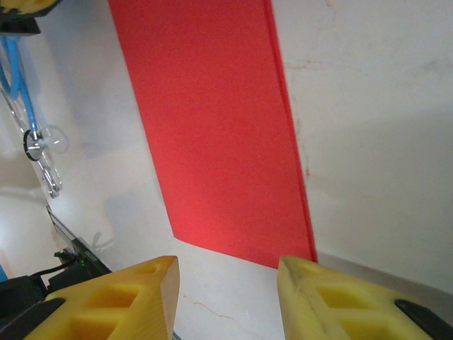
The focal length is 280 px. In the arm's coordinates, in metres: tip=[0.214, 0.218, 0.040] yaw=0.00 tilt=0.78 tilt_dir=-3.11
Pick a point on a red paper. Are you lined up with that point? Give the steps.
Red paper: pixel (203, 61)
Spot straight below the gripper: (281, 228)
Offset right in the image ≈ -0.043 m
Offset up in the image ≈ 0.060 m
Image right, in the arm's axes = (cos(yaw), sin(yaw)) = (cos(0.00), sin(0.00)) = (1.000, 0.000)
Image up, in the arm's axes = (-sin(yaw), cos(yaw)) = (0.000, 1.000)
Move = offset right × image right + offset up × image up = -0.043 × (1.000, 0.000) + 0.060 × (0.000, 1.000) = (-0.043, 0.060) m
Target = tip + move = (0.214, 0.218) + (-0.043, 0.060) = (0.171, 0.278) m
Length of the move = √((-0.043)² + 0.060²) = 0.074 m
Lined up (within 0.02 m)? 0.074 ≥ 0.02, so no
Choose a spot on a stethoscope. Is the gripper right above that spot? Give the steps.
Stethoscope: pixel (49, 137)
Spot straight below the gripper: (281, 228)
Offset right in the image ≈ -0.366 m
Offset up in the image ≈ -0.063 m (as if seen from straight overhead; perspective puts the point's pixel above the landing spot)
Image right, in the arm's axes = (cos(yaw), sin(yaw)) = (cos(0.00), sin(0.00)) = (1.000, 0.000)
Image up, in the arm's axes = (-sin(yaw), cos(yaw)) = (0.000, 1.000)
Move = offset right × image right + offset up × image up = -0.366 × (1.000, 0.000) + (-0.063) × (0.000, 1.000) = (-0.366, -0.063) m
Target = tip + move = (0.214, 0.218) + (-0.366, -0.063) = (-0.152, 0.155) m
Length of the move = √((-0.366)² + (-0.063)²) = 0.371 m
Lined up (within 0.02 m)? 0.371 ≥ 0.02, so no
